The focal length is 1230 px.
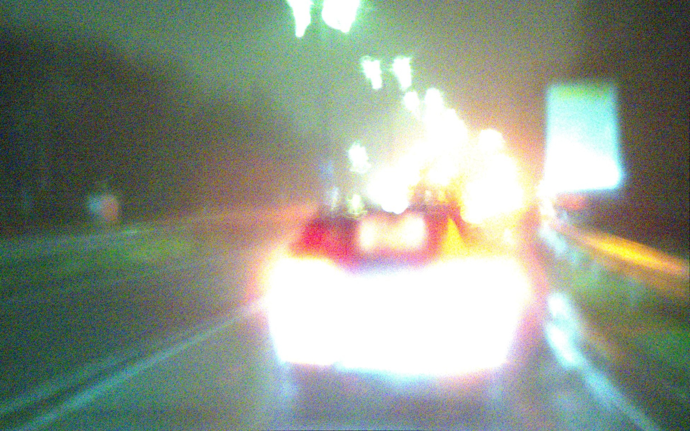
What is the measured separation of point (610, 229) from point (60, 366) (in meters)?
30.8

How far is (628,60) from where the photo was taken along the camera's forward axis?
3944 centimetres

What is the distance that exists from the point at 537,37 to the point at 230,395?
104 ft

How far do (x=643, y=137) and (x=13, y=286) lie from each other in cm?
2489

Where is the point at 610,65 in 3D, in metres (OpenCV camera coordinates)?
(8.60, -4.66, 39.56)

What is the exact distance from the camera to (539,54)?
1572 inches

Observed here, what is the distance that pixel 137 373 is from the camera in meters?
10.6

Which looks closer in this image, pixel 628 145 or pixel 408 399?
pixel 408 399

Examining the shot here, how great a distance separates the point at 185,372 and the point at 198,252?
20.8 metres

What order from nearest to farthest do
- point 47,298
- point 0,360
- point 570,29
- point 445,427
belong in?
point 445,427, point 0,360, point 47,298, point 570,29

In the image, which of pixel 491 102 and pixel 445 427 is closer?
pixel 445 427

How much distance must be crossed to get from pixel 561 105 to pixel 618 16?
331cm

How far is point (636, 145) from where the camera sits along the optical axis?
130 ft

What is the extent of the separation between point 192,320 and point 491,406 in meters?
7.55

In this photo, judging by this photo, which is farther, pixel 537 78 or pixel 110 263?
pixel 537 78

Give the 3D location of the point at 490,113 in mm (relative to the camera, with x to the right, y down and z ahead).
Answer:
(4848, -3174, 40340)

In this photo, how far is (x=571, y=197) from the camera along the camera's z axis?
39.9 m

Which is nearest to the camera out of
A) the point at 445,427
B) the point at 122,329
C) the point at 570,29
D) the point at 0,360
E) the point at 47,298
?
the point at 445,427

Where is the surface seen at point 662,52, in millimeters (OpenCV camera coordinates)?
(10310, -5093, 39666)

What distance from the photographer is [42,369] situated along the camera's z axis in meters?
11.0

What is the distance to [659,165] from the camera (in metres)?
39.4

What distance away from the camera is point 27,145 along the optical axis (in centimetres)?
5305

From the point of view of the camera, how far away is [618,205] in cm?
3965
